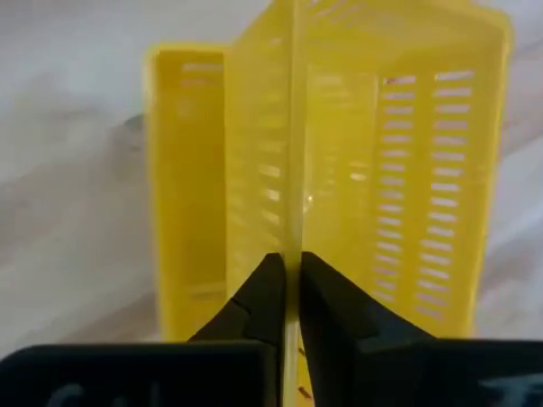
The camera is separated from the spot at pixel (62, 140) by 0.208 meters.
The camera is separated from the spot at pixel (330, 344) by 0.069 meters.
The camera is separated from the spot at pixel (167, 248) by 0.222 meters.
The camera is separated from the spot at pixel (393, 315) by 0.069 meters.
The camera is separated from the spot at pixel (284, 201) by 0.106 meters.
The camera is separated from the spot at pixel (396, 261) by 0.203 meters.
